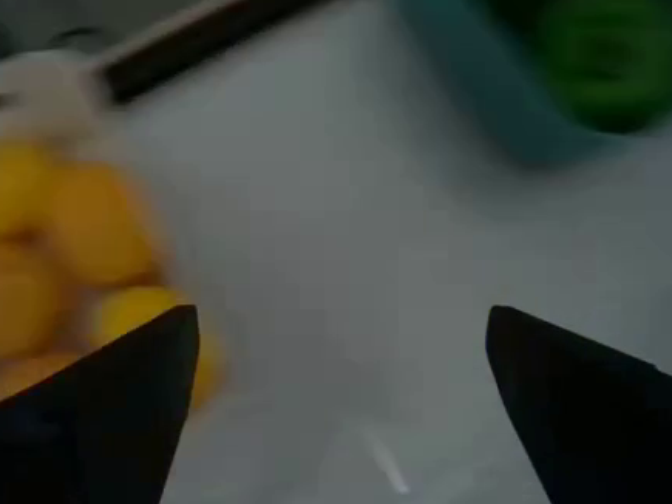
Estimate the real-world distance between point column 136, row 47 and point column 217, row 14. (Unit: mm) Straight-line distance, point column 136, row 47 to point column 217, row 14: 60 mm.
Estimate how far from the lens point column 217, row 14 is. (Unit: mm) Point column 217, row 14 is at a depth of 340 mm.
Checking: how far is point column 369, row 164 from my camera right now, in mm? In this image, the depth of point column 369, row 164 is roughly 335 mm.
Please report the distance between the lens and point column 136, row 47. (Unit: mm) In camera coordinates, point column 136, row 47 has a depth of 331 mm.
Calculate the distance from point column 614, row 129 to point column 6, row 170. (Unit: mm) The distance separating point column 614, row 129 and point column 6, row 170 is roughly 331 mm.
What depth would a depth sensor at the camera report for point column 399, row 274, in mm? Seen from the camera, point column 399, row 274 lies at a depth of 319 mm.
